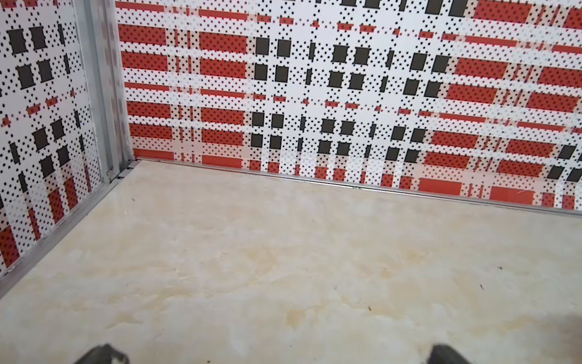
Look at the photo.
The estimated depth of pixel (x=192, y=333) from the camera is 25.6 cm.
The distance from the camera to pixel (x=519, y=267) comes out to 38.0 cm.
With pixel (x=15, y=291) set to zero depth, pixel (x=576, y=141) sits at 25.9 cm.
